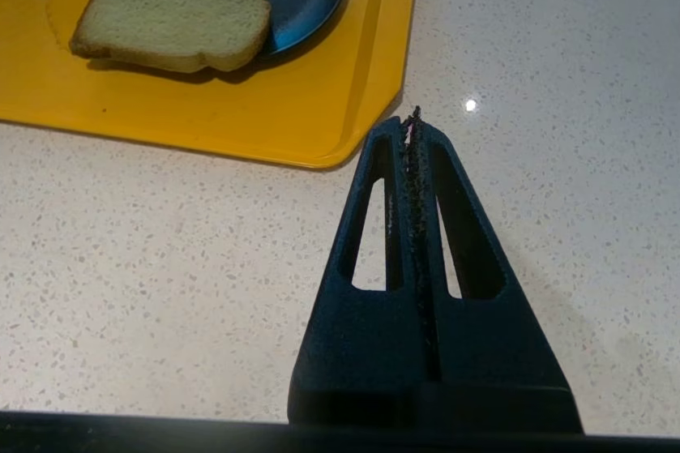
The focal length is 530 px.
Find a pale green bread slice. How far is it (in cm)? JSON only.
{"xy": [174, 18], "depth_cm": 39.7}
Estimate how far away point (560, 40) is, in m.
0.44
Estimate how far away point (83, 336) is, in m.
0.32
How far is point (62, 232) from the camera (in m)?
0.35
